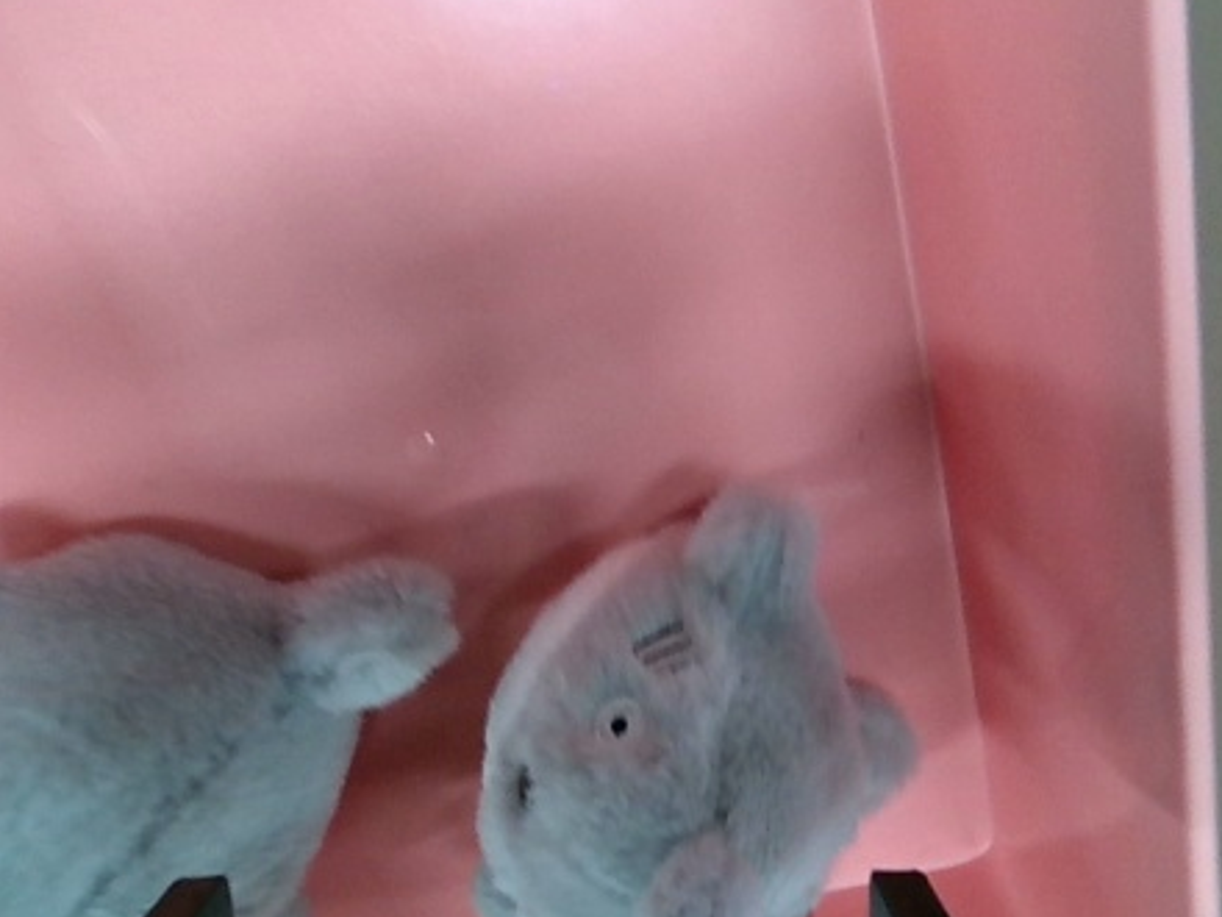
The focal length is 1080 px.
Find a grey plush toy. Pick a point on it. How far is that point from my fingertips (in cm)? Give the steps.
Where the fingertips would meet: pixel (552, 893), depth ~ 16.4 cm
Grey plush toy: pixel (673, 759), depth ~ 18.9 cm
Forward = object depth - fingertip depth = 18.9 - 16.4 = 2.5 cm
Right of the fingertips ~ 2.0 cm
Down from the fingertips ~ -1.4 cm
Straight-line distance = sqrt(forward**2 + right**2 + down**2) = sqrt(2.5**2 + 2.0**2 + (-1.4)**2) = 3.5 cm
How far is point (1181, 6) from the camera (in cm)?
10.1
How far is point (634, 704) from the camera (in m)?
0.19
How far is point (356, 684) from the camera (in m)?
0.21
